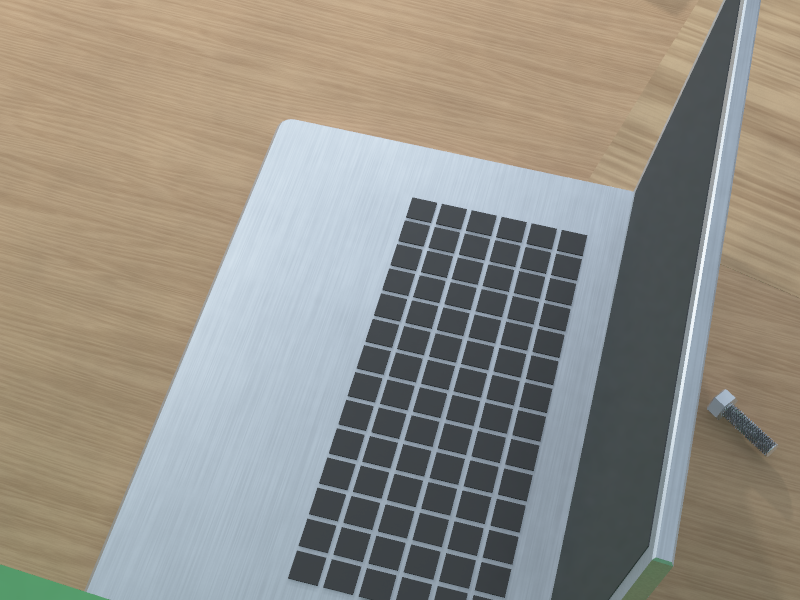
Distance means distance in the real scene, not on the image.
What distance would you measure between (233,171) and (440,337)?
0.614 feet

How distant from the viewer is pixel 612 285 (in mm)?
828

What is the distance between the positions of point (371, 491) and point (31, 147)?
0.336 metres

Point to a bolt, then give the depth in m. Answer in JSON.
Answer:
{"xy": [740, 421], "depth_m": 0.778}

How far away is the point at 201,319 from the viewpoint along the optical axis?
0.806m

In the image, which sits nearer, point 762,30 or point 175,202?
point 175,202

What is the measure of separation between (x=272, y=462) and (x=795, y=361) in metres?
0.314

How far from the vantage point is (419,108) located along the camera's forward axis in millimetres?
922

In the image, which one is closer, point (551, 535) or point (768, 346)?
point (551, 535)

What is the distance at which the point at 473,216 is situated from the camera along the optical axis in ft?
2.802

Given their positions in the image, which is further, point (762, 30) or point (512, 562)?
point (762, 30)

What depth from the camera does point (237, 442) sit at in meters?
0.760

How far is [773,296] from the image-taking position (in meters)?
0.842

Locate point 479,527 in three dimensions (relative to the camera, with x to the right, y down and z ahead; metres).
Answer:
(0.042, 0.121, 0.734)

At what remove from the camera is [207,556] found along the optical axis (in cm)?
72.1

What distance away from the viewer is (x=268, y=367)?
78.9cm

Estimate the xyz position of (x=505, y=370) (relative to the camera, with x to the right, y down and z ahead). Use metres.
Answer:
(0.060, 0.040, 0.791)

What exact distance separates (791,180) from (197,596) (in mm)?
464
